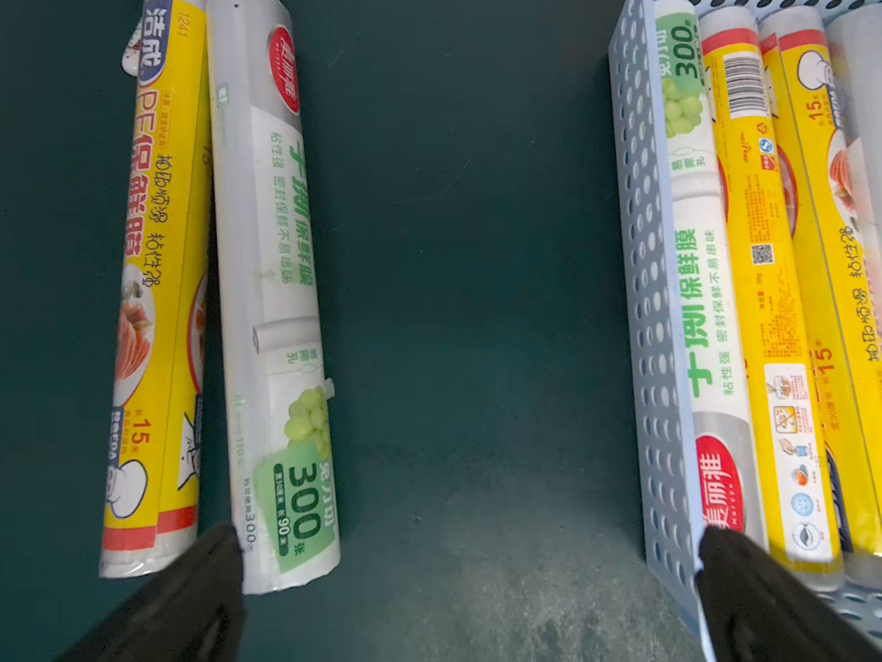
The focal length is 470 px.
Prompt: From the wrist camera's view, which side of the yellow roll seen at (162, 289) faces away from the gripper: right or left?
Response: left

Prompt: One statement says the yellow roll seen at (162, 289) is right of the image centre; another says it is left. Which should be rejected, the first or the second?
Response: the first

